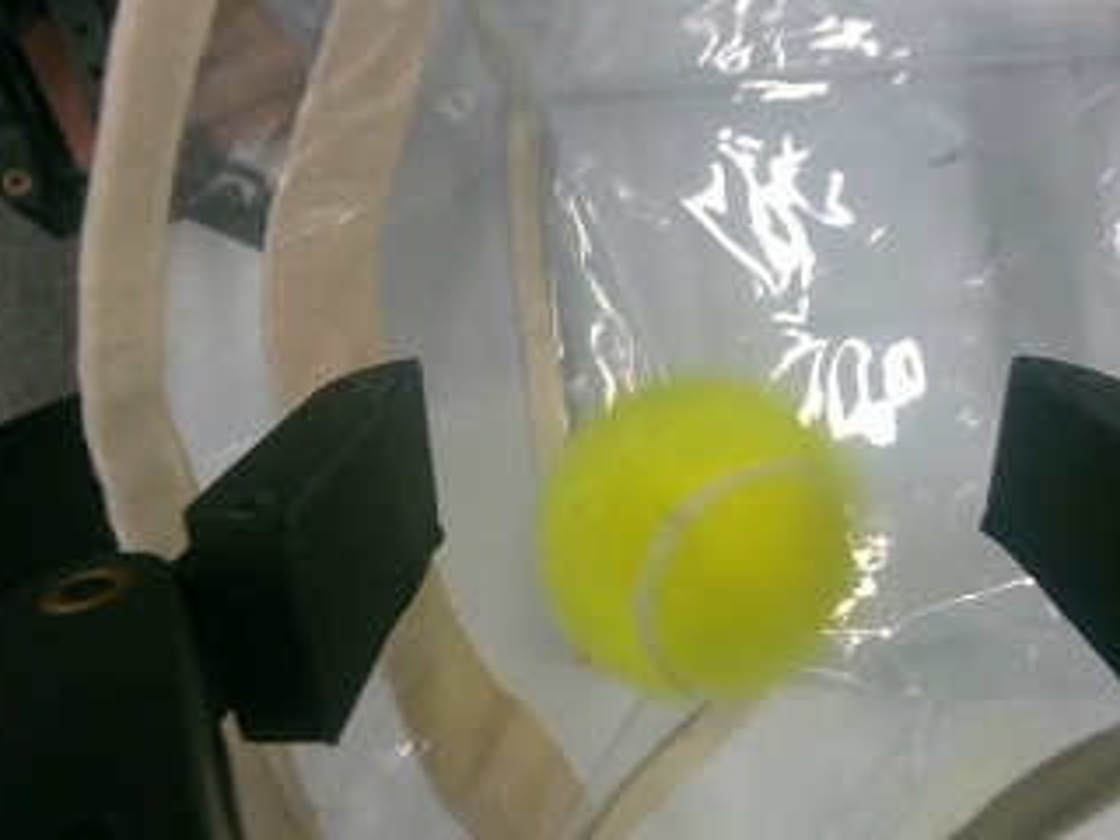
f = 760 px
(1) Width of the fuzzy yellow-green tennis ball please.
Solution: Around 104mm
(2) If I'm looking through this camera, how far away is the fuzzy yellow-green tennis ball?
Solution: Around 252mm
